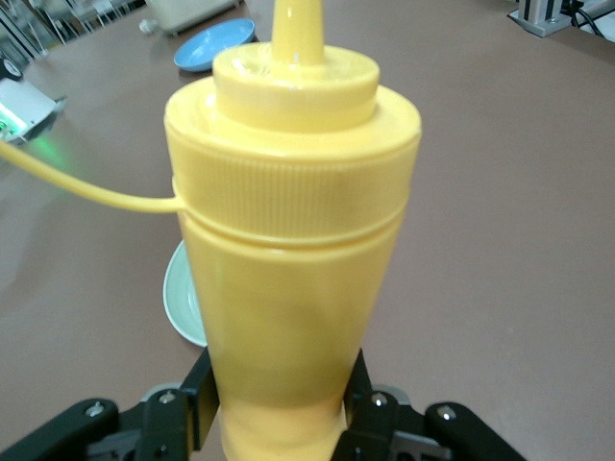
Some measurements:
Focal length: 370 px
How far into the scene is the table @ (461, 288), counting from the camera? Give it in metres. A rough figure will do.
Answer:
0.32 m
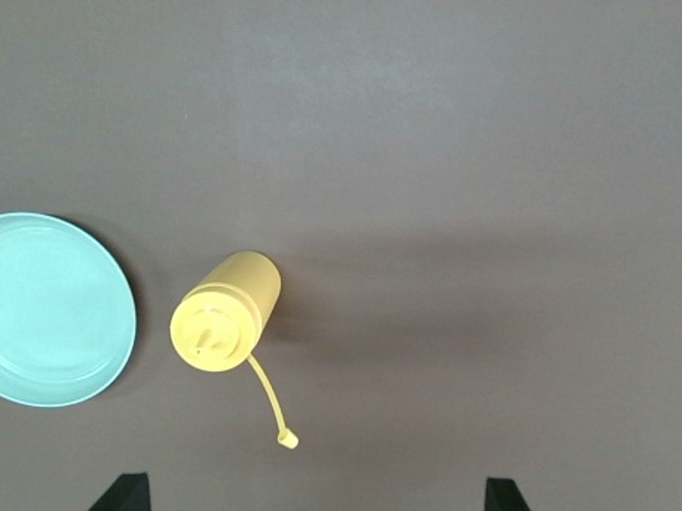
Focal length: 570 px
How far into the scene is pixel (600, 386), counting from the camera? Give it in metres. A rough figure will do.
Answer:
0.58 m
